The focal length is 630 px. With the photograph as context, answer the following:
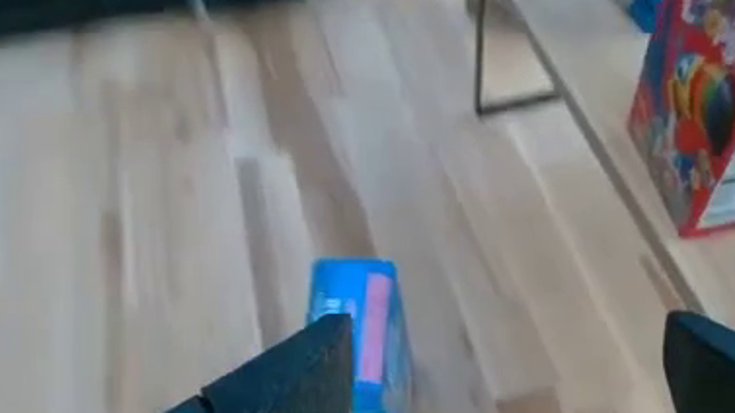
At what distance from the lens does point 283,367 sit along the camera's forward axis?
0.084m

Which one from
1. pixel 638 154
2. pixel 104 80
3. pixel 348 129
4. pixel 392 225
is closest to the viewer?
pixel 638 154

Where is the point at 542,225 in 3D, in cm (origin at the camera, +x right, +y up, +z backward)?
(13.1, -1.4, -45.9)

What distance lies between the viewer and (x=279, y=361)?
0.086 m

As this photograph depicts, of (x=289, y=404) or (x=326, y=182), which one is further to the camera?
(x=326, y=182)

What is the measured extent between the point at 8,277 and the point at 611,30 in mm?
444

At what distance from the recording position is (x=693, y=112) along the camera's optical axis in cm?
23.8

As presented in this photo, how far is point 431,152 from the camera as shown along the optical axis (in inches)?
20.26

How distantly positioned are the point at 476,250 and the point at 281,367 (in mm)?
379

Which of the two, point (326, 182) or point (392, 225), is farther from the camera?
point (326, 182)

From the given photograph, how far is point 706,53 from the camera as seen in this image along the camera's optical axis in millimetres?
223

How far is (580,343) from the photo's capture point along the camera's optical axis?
397 millimetres

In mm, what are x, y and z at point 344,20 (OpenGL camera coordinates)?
(-20, 182, -635)

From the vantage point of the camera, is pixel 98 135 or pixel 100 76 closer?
pixel 98 135

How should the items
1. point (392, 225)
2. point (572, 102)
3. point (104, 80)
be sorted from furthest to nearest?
point (104, 80), point (392, 225), point (572, 102)

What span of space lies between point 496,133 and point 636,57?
0.604ft

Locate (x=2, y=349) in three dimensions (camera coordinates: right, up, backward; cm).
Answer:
(-23.8, -9.5, -44.8)

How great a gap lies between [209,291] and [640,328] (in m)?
0.297

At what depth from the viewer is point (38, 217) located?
1.698 ft

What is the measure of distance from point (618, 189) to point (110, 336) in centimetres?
34.1

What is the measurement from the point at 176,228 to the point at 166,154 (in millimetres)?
80

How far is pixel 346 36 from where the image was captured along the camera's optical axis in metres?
0.619

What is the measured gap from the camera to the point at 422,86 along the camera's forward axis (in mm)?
565
